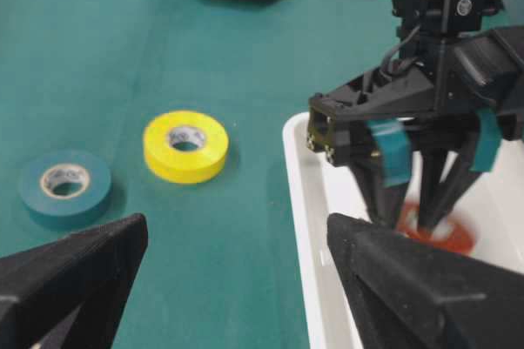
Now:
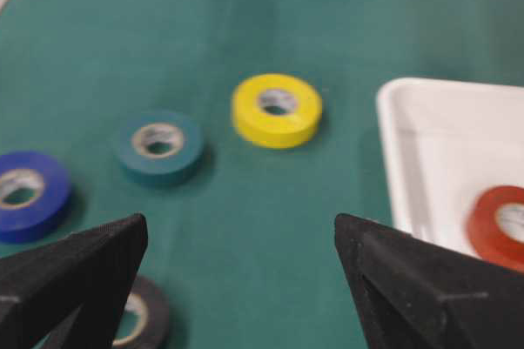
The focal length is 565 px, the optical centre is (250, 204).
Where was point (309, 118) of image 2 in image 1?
[218, 153]
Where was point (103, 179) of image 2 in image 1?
[7, 223]
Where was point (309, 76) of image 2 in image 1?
[217, 113]
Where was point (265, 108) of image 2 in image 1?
[174, 144]
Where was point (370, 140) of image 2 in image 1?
[277, 173]
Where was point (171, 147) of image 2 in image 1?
[78, 187]
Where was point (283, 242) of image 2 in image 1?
[195, 277]
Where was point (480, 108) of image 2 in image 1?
hidden
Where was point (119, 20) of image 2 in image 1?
[24, 60]
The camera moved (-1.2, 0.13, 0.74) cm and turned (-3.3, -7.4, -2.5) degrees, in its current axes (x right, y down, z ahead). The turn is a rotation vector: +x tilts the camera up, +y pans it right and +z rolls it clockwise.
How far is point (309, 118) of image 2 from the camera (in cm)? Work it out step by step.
Match in image 1: (218, 153)
Lens distortion: small
With the camera's turn undone = (218, 153) rotated by (3.3, 7.4, 2.5) degrees = (294, 120)
Parallax in x = 294 - 309 = -15 px
Pixels from centre = 294 - 250 = 44 px
Depth = (focal length × move right - pixels from centre × move ahead) / parallax = (565 × (-1.2) - 44 × 0.74) / (-15) = (-678 - 32.56) / (-15) = -710.56 / (-15) = 47.4 cm
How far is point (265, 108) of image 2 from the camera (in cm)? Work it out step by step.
Match in image 1: (174, 144)
Lens distortion: small
With the camera's turn undone = (174, 144) rotated by (3.3, 7.4, 2.5) degrees = (251, 110)
Parallax in x = 251 - 265 = -14 px
Pixels from centre = 251 - 250 = 1 px
Depth = (focal length × move right - pixels from centre × move ahead) / parallax = (565 × (-1.2) - 1 × 0.74) / (-14) = (-678 - 0.74) / (-14) = -678.74 / (-14) = 48.5 cm
